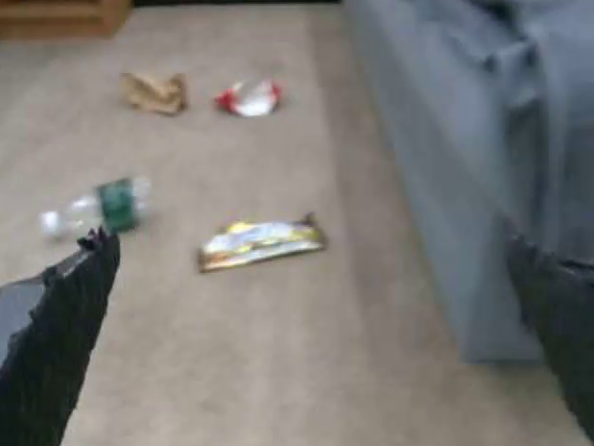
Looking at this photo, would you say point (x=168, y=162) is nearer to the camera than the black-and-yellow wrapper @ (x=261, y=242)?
No
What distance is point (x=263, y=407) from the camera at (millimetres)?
555
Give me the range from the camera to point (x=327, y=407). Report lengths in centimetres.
55.8
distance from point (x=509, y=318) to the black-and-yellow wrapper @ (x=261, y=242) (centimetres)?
37.6
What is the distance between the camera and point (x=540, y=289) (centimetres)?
11.2
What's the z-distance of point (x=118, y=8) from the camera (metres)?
1.657
